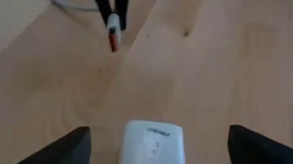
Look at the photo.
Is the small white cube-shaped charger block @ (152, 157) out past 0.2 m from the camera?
No
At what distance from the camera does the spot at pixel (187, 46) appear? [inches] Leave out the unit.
8.7
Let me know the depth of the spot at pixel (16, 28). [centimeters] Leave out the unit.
20.8
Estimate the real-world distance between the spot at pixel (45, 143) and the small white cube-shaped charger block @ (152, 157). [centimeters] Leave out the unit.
6.9
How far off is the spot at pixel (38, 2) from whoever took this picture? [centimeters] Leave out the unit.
23.3
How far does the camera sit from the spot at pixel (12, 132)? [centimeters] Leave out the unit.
15.0
